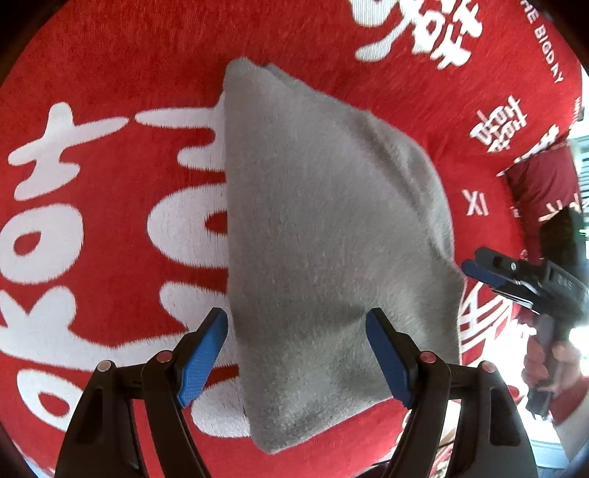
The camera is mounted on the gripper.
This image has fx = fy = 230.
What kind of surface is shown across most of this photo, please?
A red fabric surface with white writing

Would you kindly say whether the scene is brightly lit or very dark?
Brightly lit

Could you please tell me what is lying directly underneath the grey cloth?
Red fabric with white lettering

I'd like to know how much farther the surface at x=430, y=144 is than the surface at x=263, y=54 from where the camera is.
It's 16.6 cm deeper.

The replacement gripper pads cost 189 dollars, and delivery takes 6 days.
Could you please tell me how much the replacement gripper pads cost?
The replacement gripper pads cost 189 dollars.

